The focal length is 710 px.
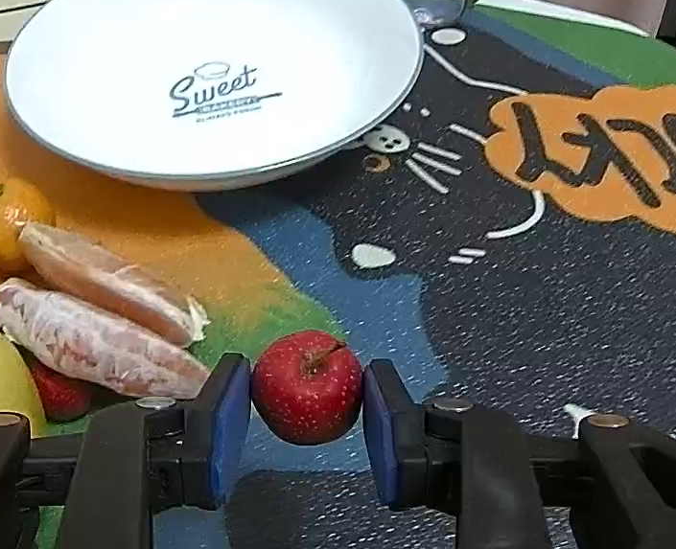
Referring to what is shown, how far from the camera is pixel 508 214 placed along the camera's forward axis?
0.319 m

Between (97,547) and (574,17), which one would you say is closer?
(97,547)

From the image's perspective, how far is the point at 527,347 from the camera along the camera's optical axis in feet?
0.900

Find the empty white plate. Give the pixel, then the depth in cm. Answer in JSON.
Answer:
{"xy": [361, 17], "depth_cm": 36.8}

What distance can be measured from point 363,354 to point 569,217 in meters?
0.122

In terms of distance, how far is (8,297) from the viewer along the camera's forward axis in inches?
9.34

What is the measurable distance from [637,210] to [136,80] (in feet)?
0.869

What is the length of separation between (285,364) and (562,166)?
0.246m

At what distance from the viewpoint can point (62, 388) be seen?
23.2cm

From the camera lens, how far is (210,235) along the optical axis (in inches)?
12.01

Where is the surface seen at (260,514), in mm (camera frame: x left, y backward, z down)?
(25, -229, 81)

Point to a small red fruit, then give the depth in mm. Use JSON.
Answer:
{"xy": [306, 386], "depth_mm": 137}

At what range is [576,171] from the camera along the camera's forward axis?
1.113ft

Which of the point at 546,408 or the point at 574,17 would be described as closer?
the point at 546,408

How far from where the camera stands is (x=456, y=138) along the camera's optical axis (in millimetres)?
350

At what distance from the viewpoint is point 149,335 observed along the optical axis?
0.748ft

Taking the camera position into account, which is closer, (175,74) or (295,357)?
(295,357)

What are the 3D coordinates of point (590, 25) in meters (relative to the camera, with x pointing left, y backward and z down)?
(-0.167, -0.428, -0.159)

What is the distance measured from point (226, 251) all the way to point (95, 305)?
7.2 centimetres

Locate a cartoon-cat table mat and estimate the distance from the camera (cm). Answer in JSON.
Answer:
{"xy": [572, 278], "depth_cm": 29.7}
